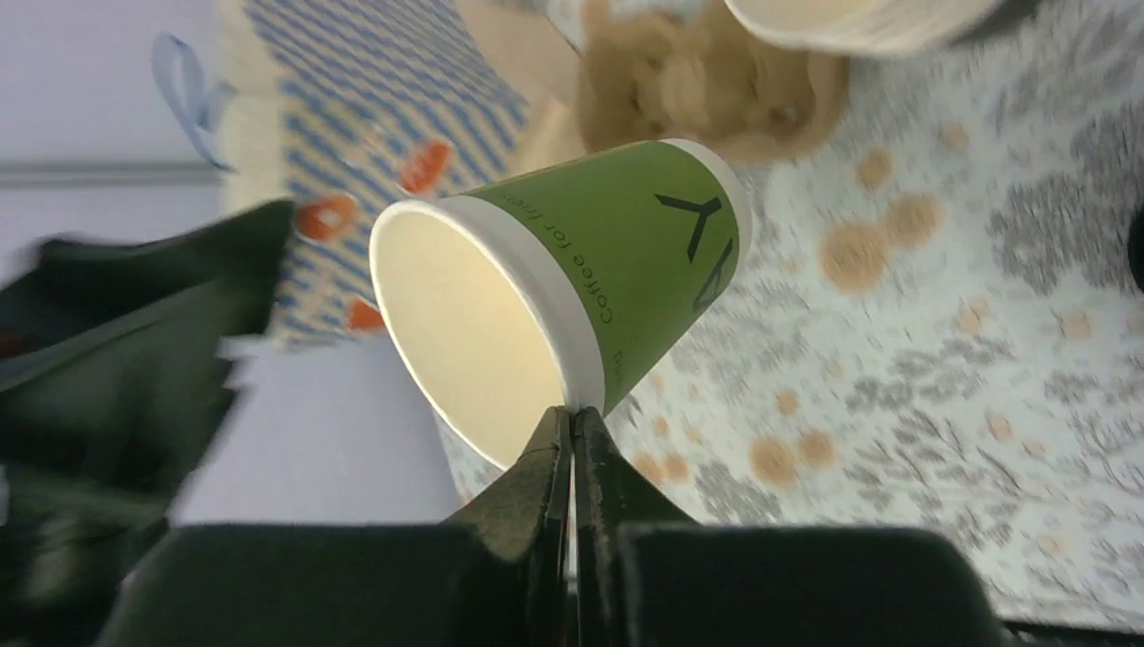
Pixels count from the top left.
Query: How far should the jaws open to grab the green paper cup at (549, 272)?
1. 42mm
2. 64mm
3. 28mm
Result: 2
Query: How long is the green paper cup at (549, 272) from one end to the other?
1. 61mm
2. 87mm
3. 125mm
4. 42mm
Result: 3
